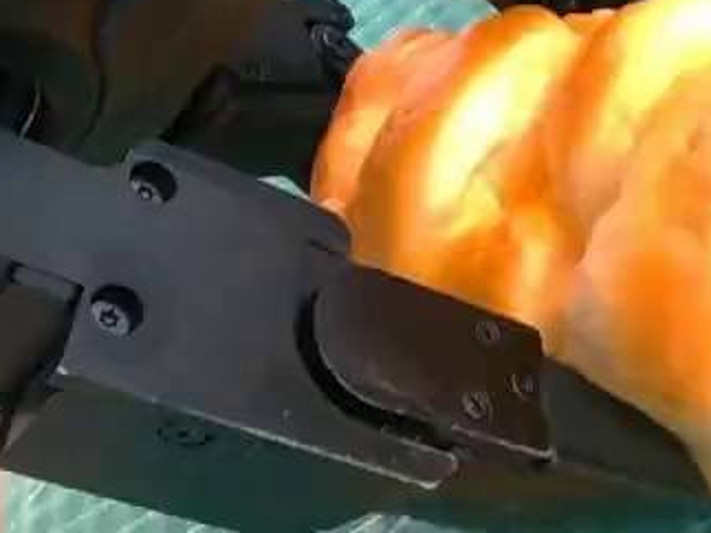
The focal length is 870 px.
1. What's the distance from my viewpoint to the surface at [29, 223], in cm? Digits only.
6.4
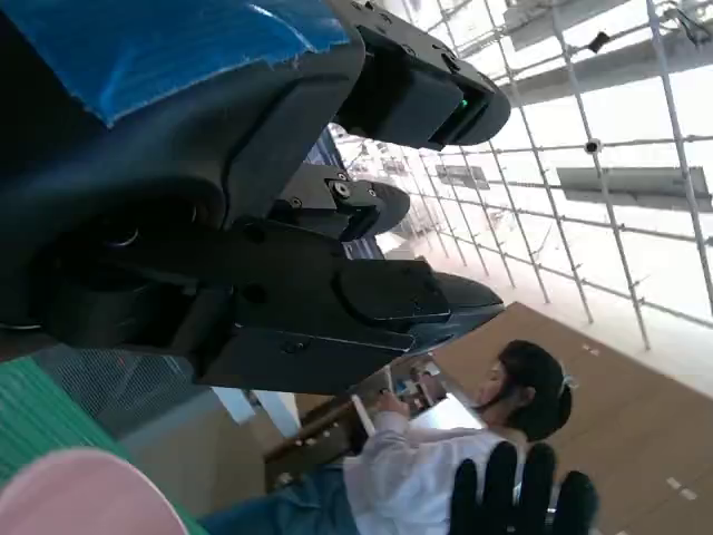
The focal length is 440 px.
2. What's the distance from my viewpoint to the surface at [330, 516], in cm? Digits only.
83.7
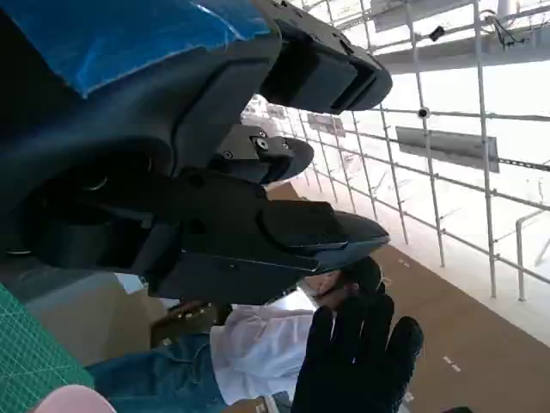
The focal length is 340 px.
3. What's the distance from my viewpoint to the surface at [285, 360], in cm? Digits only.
81.3
